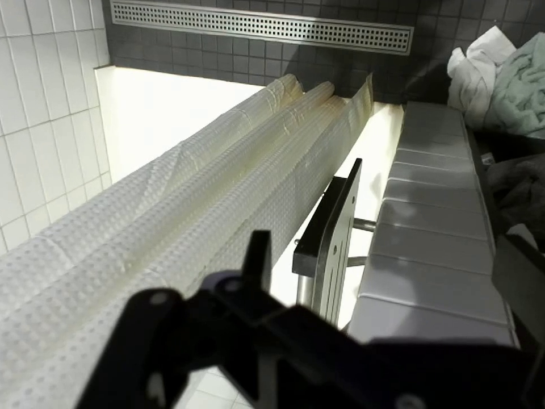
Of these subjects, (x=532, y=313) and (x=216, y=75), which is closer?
(x=532, y=313)

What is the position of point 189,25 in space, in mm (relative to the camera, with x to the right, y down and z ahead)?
(-228, -496, 1177)

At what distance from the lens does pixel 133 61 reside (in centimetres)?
128.7

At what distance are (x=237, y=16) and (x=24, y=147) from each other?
25.14 inches

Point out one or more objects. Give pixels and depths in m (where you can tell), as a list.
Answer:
- white tiled partition [427, 239]: 0.486 m
- pale shower curtain [216, 165]
- fold-up shower seat [338, 239]

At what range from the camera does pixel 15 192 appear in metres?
1.105

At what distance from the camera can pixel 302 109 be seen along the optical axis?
929 mm

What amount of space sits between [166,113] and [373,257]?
1.011 meters

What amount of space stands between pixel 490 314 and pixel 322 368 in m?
0.360

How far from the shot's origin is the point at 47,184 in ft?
3.905

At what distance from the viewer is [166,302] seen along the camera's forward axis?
0.107 m

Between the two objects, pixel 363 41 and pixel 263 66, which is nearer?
pixel 363 41

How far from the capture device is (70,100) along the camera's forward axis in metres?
1.212

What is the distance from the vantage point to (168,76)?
1248mm

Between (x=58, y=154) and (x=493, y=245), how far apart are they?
1.139 metres

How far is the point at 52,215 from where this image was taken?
1.225m

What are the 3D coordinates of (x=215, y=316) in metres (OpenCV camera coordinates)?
(-0.015, 0.030, 0.111)

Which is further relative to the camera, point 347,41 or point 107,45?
point 107,45
